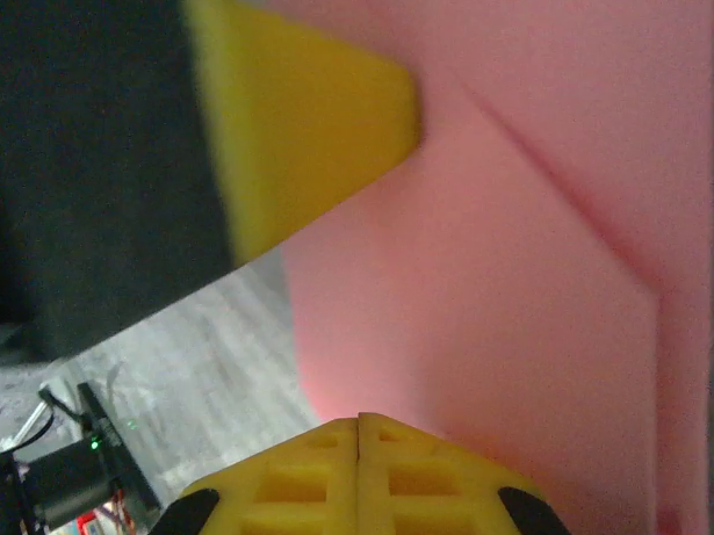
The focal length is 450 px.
### the camera and the surface at <158, 332> more than 20 in apart?
no

### What's the spatial distance between the surface at <99, 306> and the surface at <526, 78>, in inches?
roughly 2.8 in

### how far the surface at <383, 24> from the surface at <188, 405>
Use inches.
roughly 8.1 in

